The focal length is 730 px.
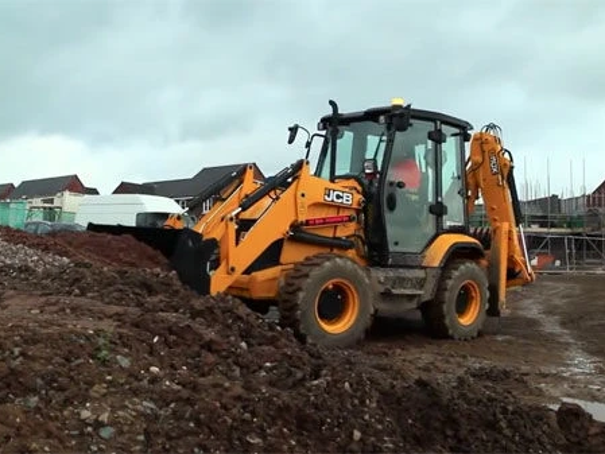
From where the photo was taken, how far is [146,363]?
14.7ft

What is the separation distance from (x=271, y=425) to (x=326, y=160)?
6.25 meters

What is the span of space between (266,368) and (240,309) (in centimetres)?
130

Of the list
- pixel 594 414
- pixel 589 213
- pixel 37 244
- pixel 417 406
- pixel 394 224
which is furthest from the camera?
pixel 589 213

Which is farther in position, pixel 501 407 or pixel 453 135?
pixel 453 135

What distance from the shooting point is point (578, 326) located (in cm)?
1159

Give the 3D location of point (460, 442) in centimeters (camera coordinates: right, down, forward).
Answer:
(98, 134, 456)

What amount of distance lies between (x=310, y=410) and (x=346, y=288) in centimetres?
413

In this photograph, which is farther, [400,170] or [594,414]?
[400,170]

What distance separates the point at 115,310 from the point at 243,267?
262 cm

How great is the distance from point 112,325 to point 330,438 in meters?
1.80

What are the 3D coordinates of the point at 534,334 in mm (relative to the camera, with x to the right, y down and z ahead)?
(3343, 1557, 10663)

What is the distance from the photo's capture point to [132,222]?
2688 cm

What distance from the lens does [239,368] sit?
485cm

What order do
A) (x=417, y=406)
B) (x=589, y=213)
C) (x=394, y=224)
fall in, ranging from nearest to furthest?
(x=417, y=406)
(x=394, y=224)
(x=589, y=213)

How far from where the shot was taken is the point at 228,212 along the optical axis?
8.95 m

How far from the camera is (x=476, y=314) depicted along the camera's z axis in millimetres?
10301

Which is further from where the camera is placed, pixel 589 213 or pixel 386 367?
pixel 589 213

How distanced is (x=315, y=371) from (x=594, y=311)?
9825 millimetres

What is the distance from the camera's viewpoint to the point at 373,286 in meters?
8.85

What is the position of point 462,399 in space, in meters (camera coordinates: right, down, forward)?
(1.10, 1.18, 5.05)

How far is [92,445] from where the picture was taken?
143 inches

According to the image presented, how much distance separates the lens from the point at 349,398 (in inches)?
182
